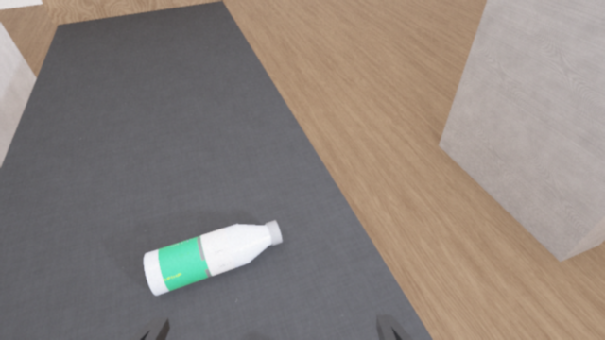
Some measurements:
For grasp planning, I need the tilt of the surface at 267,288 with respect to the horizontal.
about 0°
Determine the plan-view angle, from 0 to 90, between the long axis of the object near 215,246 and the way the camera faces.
about 70°
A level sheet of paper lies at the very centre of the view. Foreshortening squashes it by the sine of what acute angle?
about 44°
